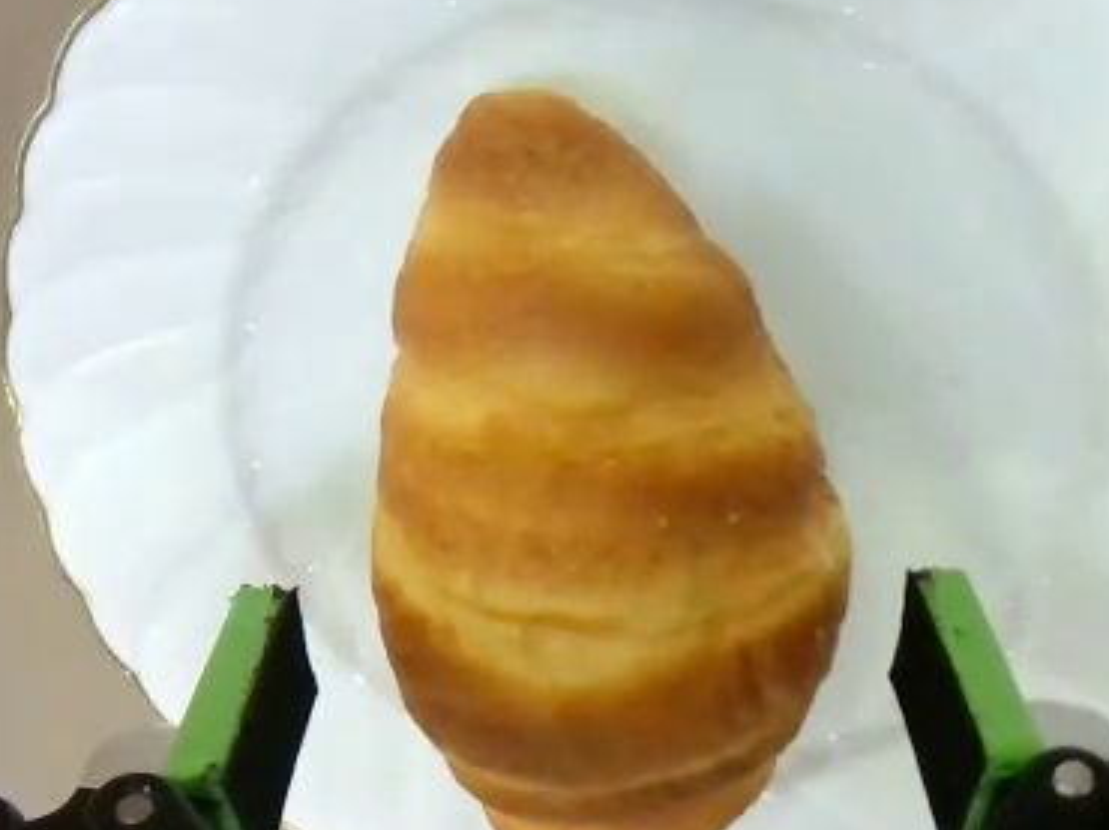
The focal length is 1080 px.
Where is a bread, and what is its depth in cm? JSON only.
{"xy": [615, 549], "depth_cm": 13.1}
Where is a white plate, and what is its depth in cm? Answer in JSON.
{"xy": [933, 76], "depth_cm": 13.9}
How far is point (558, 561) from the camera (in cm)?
13.2
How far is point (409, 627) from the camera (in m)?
0.142
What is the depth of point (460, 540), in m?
0.136
